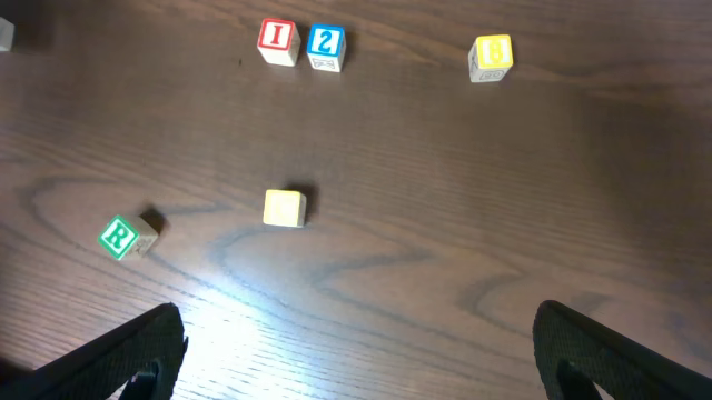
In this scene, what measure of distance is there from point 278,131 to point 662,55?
0.371 meters

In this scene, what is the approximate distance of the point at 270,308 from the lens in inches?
13.04

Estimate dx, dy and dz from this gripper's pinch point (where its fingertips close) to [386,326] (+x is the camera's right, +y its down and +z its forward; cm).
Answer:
(3.1, 8.0, 22.8)

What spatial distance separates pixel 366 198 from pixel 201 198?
0.521 ft

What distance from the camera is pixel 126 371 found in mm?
74

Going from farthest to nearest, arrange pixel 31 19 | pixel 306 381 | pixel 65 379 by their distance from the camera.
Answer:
pixel 31 19 > pixel 306 381 > pixel 65 379

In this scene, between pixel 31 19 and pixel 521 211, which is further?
pixel 31 19

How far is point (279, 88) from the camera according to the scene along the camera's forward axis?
0.357 m

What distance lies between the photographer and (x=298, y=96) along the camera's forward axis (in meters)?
0.355

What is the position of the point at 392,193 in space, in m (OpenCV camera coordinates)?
(0.037, -0.004, 0.337)

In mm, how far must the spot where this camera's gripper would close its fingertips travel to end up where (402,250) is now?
240

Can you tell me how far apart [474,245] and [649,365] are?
0.890 ft

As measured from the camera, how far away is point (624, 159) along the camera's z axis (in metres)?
0.328

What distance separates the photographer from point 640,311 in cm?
31.1

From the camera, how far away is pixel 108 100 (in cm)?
36.7

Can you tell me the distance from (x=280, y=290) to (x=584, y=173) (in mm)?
299

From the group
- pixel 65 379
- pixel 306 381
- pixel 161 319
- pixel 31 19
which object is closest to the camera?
pixel 65 379

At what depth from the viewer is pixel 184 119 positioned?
359mm

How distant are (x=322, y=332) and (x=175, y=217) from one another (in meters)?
0.178

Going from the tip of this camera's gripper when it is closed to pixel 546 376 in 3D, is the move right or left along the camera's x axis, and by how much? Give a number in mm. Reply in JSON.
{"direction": "right", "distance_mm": 48}

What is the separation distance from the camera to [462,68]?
348 mm

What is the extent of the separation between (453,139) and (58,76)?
1.347 ft

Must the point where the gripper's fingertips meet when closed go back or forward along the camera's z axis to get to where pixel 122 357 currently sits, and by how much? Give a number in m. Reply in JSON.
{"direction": "back", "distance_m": 0.021}

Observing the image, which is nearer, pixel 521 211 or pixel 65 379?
pixel 65 379

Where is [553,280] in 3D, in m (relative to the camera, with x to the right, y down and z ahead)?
(0.178, 0.073, 0.318)

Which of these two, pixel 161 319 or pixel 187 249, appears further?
pixel 187 249

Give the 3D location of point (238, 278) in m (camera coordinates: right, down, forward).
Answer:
(-0.106, 0.075, 0.336)
